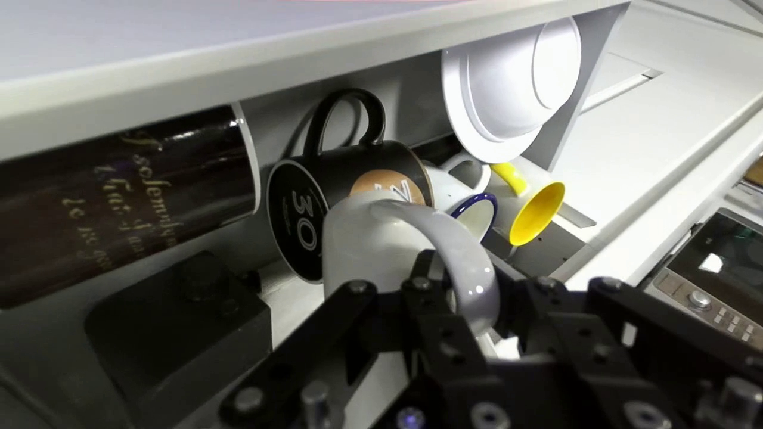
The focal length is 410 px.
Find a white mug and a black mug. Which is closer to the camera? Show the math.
White mug: at (465, 180), depth: about 39.2 cm
Black mug: at (316, 177), depth: about 24.9 cm
Depths: 24.9 < 39.2
Closer: black mug
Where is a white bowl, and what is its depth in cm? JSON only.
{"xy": [509, 72], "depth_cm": 30.4}
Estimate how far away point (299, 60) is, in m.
0.112
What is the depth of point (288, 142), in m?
0.289
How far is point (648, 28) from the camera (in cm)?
111.9
